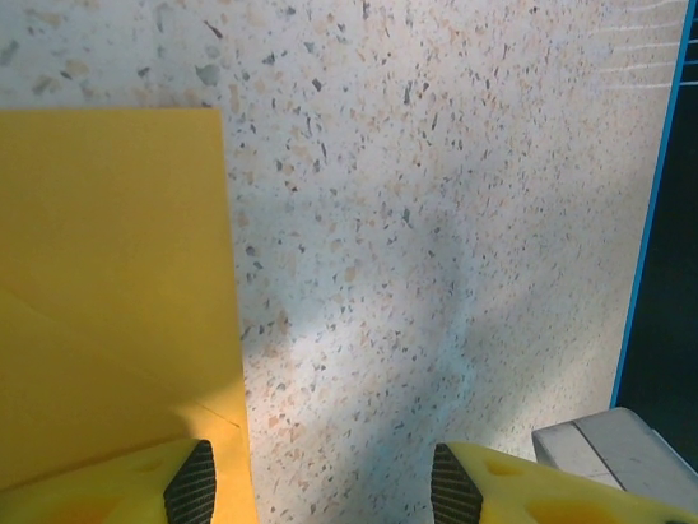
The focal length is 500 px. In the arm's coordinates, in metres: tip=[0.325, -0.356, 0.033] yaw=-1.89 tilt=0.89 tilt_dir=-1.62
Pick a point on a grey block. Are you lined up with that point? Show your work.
Grey block: pixel (622, 444)
Where the gripper would land if lowered straight down: (247, 425)
Error right in the picture ~ 0.052 m
Error up in the picture ~ -0.005 m
Picture right, in the arm's axes = (cos(yaw), sin(yaw)) = (cos(-1.89), sin(-1.89)) = (-0.314, -0.949)
Picture up, in the arm's axes = (-sin(yaw), cos(yaw)) = (0.949, -0.314)
Move = error right * picture right + error up * picture up = 0.052 * (-0.314, -0.949) + (-0.005) * (0.949, -0.314) = (-0.021, -0.048) m
Target = tip + move = (0.325, -0.356) + (-0.021, -0.048) = (0.304, -0.404) m
Length of the move = sqrt((-0.021)**2 + (-0.048)**2) = 0.052 m
Lined up (within 0.02 m)? 0.052 >= 0.02, so no
